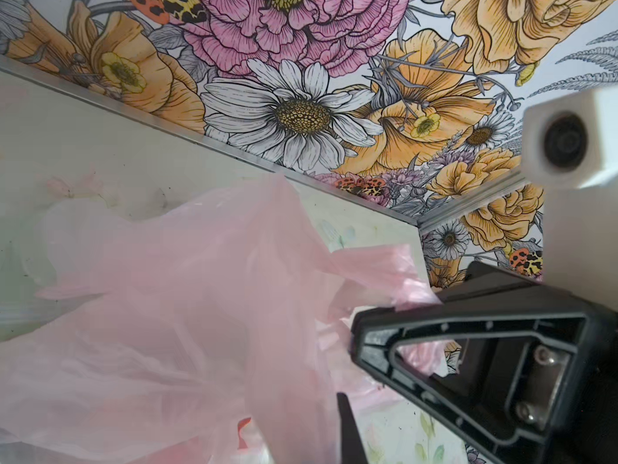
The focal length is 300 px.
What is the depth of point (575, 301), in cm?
10.6
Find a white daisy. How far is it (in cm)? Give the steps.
Pixel: (282, 117)
Endpoints: (213, 79), (374, 144)
Size in the image = sqrt((374 - 213)^2 + (144 - 79)^2) = 174 px
Physical size ≈ 33.2 cm
Depth = focal length * physical size / size in the image = 300 * 33.2 / 174 = 57.2 cm
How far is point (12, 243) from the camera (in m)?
0.345
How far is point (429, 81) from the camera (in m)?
0.528
